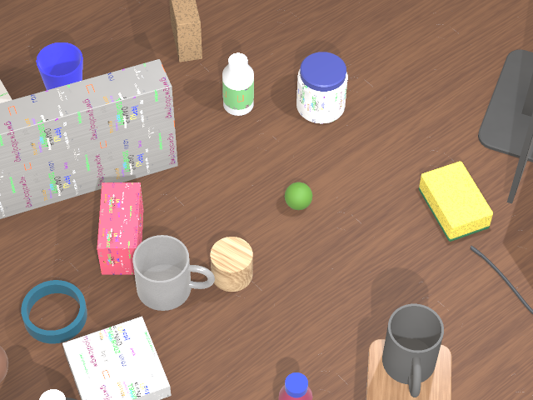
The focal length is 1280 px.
Q1. Where along the depth axis is the ball near (298, 196), counting from the camera (centimeters)?
A1. 193

Q2. Estimate the distance between the camera and the cup near (60, 65). [centimeters]
A2. 206

Q3. Find the distance between the surface at (77, 84) and the camera. [centimeters]
A3. 185

